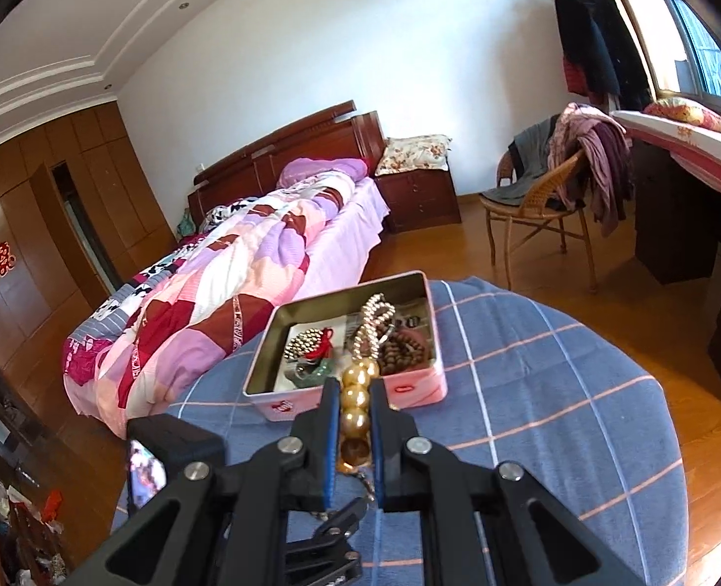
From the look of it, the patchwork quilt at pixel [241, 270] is 89 cm from the camera.
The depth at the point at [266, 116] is 222 cm.
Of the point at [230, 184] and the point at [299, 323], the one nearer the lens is the point at [299, 323].
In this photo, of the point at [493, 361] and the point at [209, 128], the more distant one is the point at [209, 128].
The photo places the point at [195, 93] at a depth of 216 cm.
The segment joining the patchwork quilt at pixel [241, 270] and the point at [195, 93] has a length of 258 cm.
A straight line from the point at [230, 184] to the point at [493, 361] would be 277 cm long.
